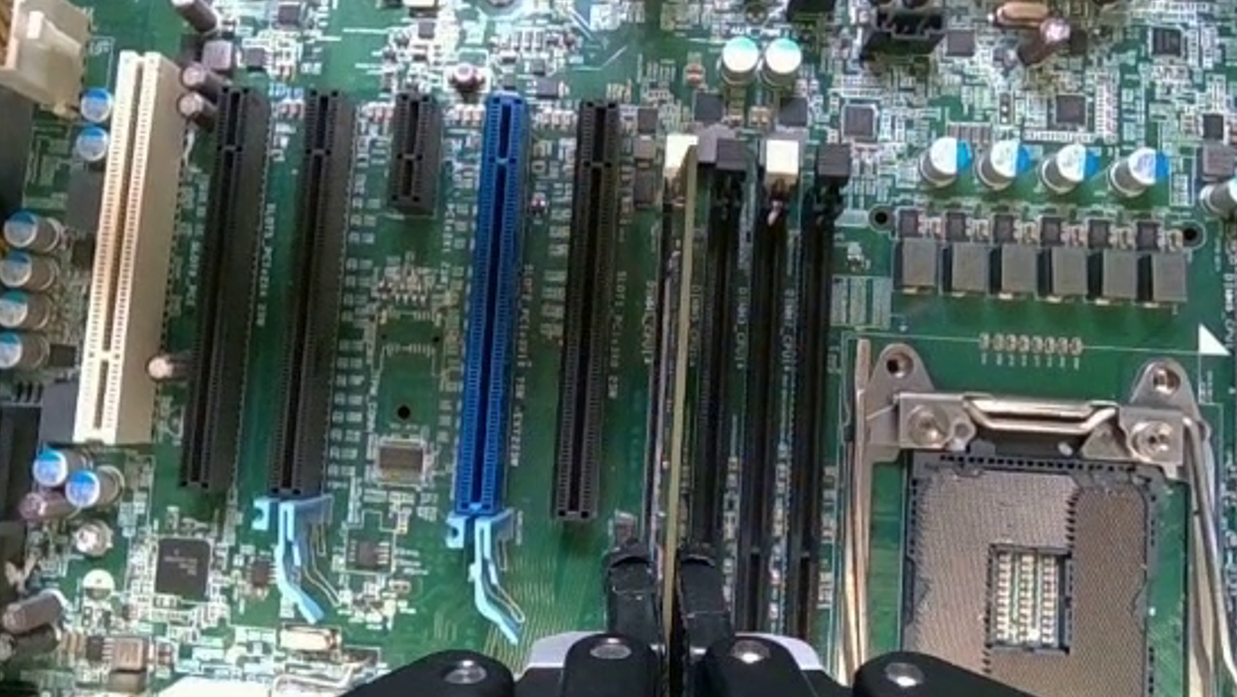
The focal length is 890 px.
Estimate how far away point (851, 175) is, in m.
0.198
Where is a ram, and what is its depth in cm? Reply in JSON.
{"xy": [670, 365], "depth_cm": 19.3}
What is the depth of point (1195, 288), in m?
0.190
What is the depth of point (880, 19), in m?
0.195
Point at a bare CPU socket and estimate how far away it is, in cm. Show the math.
Pixel: (1043, 569)
Opposite edges: (846, 534), (1219, 558)
Apparent size = √((1219 - 846)² + (558 - 534)²) = 374 px
True size ≈ 7.8 cm
Distance from the camera = focal length · true size / apparent size = 890 · 7.8 / 374 = 18.6 cm
